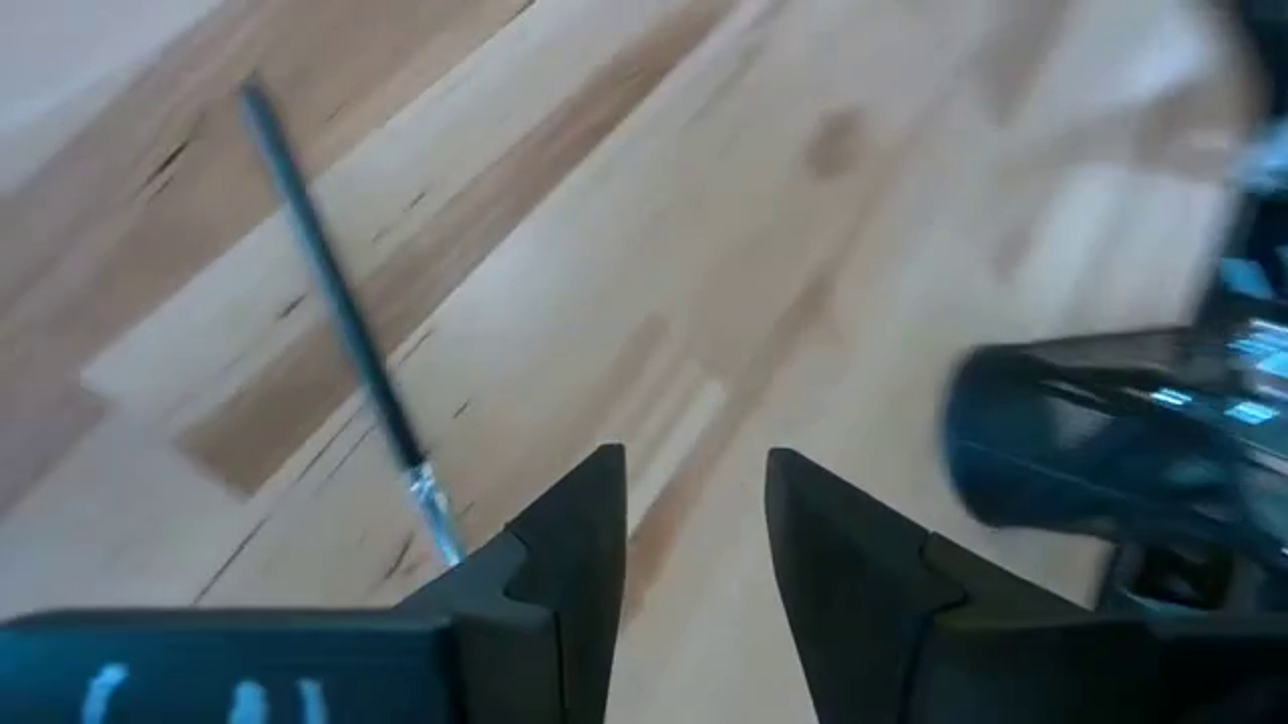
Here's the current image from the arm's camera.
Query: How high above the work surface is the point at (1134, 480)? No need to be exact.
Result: 7 centimeters.
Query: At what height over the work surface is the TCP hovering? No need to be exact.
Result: 9 centimeters.
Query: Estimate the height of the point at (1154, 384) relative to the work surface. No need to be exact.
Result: 8 centimeters.
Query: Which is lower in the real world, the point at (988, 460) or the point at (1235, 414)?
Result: The point at (988, 460).
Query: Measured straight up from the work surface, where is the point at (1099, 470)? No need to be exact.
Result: 6 centimeters.
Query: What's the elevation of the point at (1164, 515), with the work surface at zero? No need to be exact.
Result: 8 centimeters.
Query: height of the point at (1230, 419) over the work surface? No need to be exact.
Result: 10 centimeters.
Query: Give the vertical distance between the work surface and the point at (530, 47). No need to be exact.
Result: 0 centimeters.
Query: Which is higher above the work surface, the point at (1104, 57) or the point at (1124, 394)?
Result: The point at (1124, 394).
